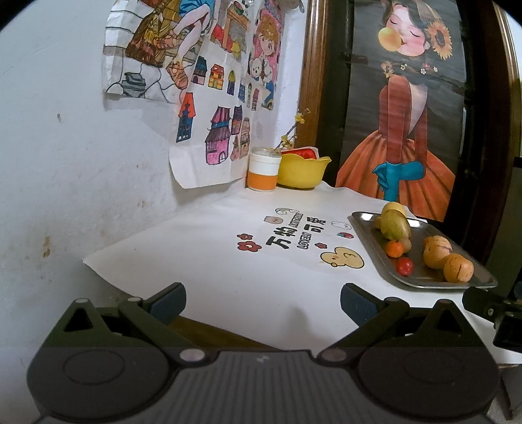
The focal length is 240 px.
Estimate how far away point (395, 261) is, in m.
0.313
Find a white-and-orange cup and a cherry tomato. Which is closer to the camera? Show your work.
White-and-orange cup: pixel (263, 165), depth: about 59.4 cm
Cherry tomato: pixel (405, 264), depth: about 27.0 cm
Compare the depths: 27.0 < 59.4
Answer: cherry tomato
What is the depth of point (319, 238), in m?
0.368
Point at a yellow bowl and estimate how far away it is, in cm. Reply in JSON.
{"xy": [298, 173], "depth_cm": 65.9}
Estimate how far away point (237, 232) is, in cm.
34.5
